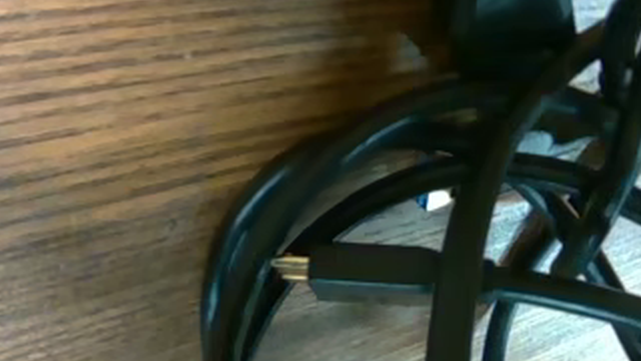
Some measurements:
Based on this photo, what's the distance between point <587, 239> and point <389, 241> (mm)? Reply in plain English. About 40 millimetres, straight-line.
Find the distance between point <389, 241> and the camera. [mm] Reply in plain English. Close to 135 millimetres.
Depth-wise, how much farther is point <541, 253> than point <587, 239> (mm)? Reply in plain English. It's 32 millimetres farther away.
Can you tell me which is farther away, point <333, 199> or point <87, 119>? Reply in plain English. Point <333, 199> is further.
If you measured straight from point <541, 253> to point <599, 221> with a ruler, what would you get (mm)? Reply in plain English. 35 millimetres
Depth of point <599, 221> from the viewer (mm)? Reply in plain English. Maybe 111 millimetres.
